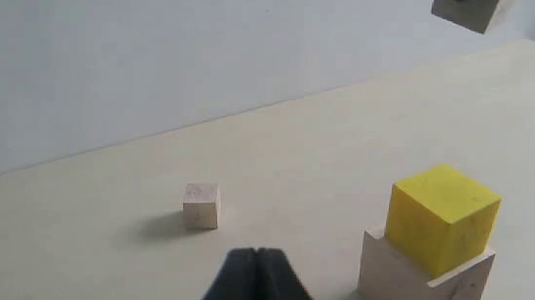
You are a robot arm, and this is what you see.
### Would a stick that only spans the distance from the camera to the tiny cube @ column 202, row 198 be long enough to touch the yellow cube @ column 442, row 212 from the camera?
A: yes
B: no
A

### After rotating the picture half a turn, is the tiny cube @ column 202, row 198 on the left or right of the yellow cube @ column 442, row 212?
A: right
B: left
A

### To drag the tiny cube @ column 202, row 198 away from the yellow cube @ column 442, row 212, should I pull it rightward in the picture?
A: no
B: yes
A

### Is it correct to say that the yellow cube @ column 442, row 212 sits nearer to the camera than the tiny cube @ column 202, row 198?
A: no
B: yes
B

